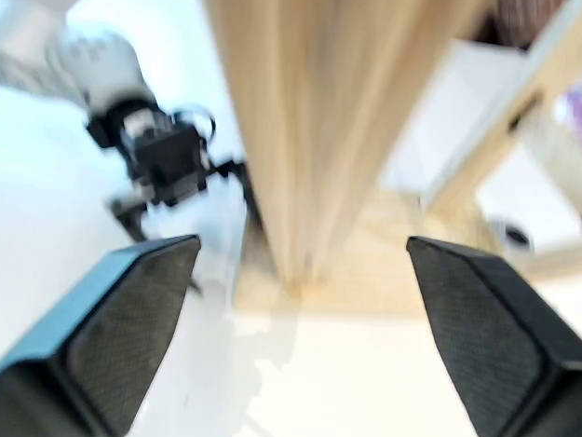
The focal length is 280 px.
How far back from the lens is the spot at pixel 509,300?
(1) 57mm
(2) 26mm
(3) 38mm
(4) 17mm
1
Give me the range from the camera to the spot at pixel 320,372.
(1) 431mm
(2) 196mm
2
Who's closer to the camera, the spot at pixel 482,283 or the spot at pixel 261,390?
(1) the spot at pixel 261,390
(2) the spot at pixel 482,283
2
